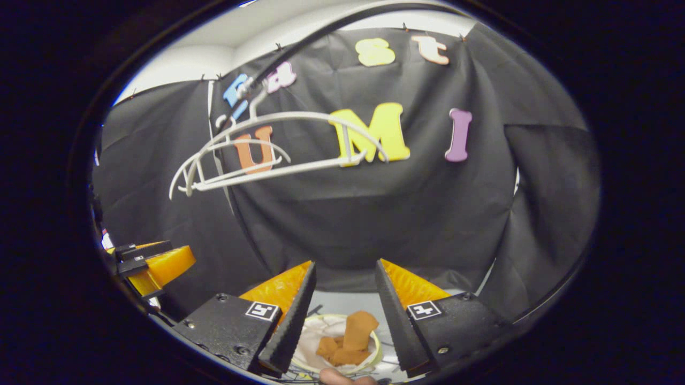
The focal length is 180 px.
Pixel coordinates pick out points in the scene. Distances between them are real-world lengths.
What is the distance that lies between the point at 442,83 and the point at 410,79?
19.2 cm

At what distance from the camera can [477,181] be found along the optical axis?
0.746 meters

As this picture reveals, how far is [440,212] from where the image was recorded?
835 millimetres

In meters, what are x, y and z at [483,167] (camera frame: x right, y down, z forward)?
(0.787, -0.192, 0.715)

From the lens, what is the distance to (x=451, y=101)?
24.56 inches

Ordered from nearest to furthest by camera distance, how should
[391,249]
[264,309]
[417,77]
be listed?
[264,309], [417,77], [391,249]

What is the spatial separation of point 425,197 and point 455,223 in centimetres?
29.8

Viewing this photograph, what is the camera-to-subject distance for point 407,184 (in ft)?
2.583

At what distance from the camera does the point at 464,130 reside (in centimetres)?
66.4

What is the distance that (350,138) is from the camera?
74.0cm

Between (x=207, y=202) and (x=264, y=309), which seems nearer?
(x=264, y=309)

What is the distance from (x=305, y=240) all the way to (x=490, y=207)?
1.156m

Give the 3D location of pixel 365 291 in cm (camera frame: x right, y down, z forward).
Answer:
(15.6, 76.1, 104.0)

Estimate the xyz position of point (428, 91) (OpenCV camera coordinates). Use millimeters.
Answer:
(431, -608, 629)

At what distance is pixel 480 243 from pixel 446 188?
0.580 m

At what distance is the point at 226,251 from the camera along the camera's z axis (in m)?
0.728

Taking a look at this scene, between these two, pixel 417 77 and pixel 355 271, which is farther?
pixel 355 271

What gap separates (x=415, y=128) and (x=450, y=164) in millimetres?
280

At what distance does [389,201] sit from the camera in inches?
32.69

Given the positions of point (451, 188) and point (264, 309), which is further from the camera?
point (451, 188)

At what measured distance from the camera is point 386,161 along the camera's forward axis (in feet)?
2.415

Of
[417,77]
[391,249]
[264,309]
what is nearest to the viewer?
[264,309]

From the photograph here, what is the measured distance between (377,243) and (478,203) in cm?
67.1
